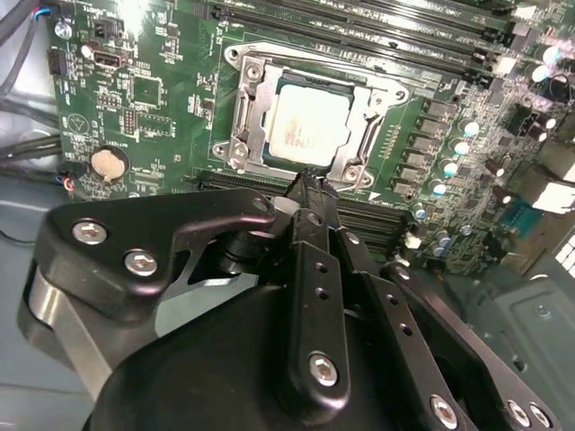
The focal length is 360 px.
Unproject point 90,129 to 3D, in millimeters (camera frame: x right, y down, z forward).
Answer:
(-117, -50, 211)

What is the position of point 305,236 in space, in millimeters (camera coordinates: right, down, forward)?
(6, 7, 108)

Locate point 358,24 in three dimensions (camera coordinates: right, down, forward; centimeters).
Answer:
(3.7, -9.5, 17.8)

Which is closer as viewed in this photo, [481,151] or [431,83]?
[431,83]

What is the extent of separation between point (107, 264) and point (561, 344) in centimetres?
22.0

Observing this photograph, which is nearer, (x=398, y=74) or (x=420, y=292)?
(x=420, y=292)

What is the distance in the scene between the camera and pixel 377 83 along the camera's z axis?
7.64 inches

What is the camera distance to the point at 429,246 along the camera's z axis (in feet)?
0.85

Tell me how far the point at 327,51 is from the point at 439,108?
6.9cm

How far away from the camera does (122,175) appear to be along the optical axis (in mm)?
226

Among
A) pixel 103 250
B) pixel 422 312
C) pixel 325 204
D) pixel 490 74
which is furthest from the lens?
pixel 490 74

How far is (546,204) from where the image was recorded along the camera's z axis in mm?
203

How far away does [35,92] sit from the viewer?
8.41 inches

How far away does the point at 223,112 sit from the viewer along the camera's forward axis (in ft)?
0.67

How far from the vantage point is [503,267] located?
23.9 centimetres

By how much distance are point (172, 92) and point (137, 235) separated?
147 mm

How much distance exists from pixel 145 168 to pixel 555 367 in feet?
0.83

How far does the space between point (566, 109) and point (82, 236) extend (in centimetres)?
24.7

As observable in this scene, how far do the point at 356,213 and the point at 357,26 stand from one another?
11.3 cm

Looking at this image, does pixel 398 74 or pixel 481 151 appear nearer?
pixel 398 74

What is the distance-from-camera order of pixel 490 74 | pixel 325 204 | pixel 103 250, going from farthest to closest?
1. pixel 490 74
2. pixel 325 204
3. pixel 103 250

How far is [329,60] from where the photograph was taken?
188 millimetres

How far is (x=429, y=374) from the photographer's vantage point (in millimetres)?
72
